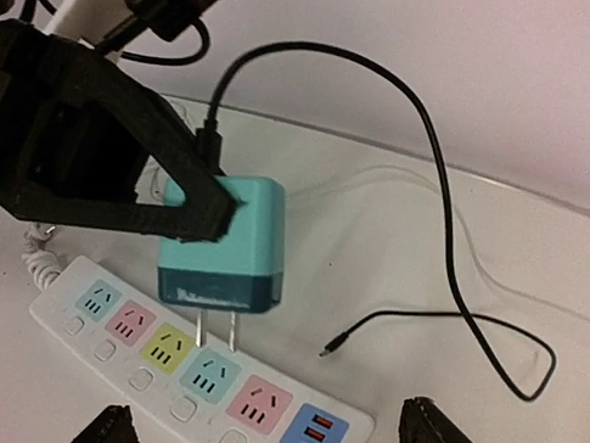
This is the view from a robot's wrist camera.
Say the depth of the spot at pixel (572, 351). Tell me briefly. Depth: 0.29 metres.
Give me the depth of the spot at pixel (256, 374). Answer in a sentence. Its depth is about 0.27 metres.
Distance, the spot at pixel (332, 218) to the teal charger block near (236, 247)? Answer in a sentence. That's roughly 0.29 metres.
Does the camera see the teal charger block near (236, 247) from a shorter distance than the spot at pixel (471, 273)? Yes.
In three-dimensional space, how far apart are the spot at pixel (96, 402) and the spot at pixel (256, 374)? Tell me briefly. 0.14 metres or so.
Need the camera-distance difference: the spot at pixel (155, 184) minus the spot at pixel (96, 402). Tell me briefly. About 0.18 metres further away.
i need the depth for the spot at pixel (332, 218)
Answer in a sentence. Its depth is about 0.41 metres.
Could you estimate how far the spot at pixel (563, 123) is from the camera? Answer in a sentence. The camera is 0.37 metres from the spot at pixel (563, 123).
